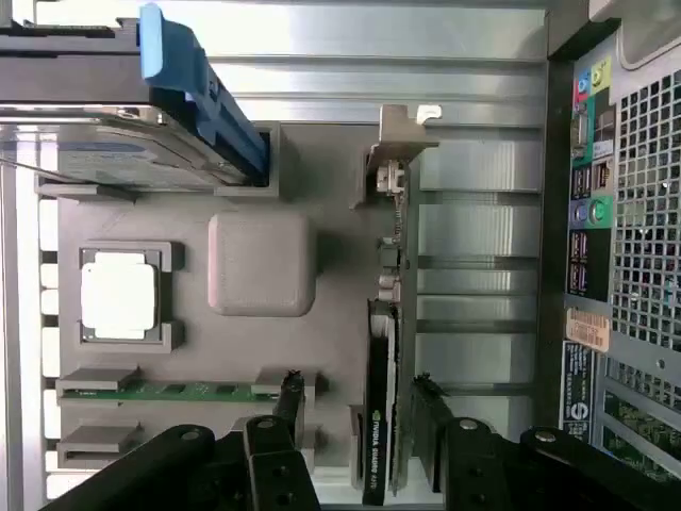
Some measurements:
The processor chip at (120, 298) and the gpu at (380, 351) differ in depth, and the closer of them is the gpu.
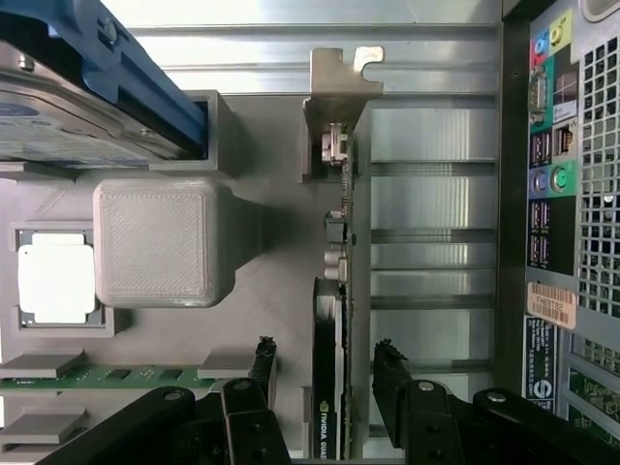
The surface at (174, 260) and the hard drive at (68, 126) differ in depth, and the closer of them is the surface at (174, 260).
